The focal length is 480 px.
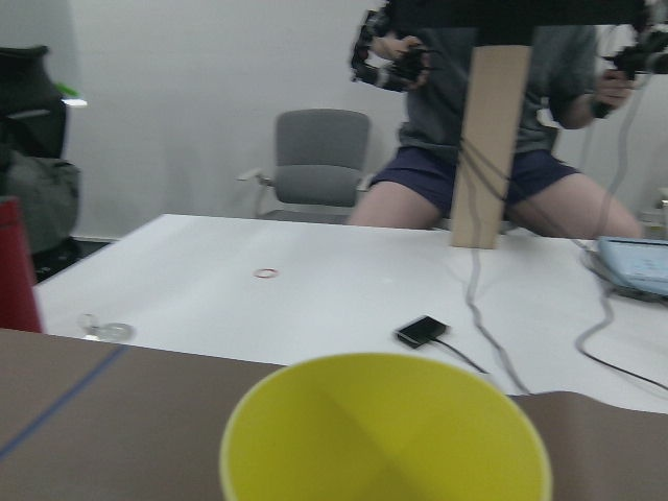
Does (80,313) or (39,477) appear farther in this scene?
(80,313)

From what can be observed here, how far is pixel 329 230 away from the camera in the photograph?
104.0cm

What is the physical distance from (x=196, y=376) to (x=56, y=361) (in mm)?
152

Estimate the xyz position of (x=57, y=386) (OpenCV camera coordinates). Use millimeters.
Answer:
(-261, 127, 456)

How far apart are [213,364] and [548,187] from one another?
39.08 inches

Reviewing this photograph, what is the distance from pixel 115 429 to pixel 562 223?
1.08 m

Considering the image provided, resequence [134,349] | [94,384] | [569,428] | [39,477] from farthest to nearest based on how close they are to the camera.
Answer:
[134,349] > [94,384] > [569,428] > [39,477]

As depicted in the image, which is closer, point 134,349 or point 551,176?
point 134,349

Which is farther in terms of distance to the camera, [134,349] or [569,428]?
[134,349]

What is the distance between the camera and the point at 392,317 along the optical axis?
0.73 m

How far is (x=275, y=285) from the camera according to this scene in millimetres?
818

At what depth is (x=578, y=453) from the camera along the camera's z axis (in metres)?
0.38

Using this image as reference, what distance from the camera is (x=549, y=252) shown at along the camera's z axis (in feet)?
3.11

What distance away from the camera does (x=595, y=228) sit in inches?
44.46

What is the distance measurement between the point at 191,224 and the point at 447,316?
2.042ft

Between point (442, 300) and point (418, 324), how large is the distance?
11.0 centimetres

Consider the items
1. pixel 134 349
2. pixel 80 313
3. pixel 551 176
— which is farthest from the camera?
pixel 551 176

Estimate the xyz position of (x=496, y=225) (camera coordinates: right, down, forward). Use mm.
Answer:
(313, -51, 935)

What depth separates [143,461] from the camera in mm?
371

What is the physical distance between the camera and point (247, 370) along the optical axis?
48.1 centimetres

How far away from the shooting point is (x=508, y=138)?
2.900 ft

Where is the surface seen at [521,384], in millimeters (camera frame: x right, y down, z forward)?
(227, 160, 587)

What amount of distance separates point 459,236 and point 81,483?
2.538ft
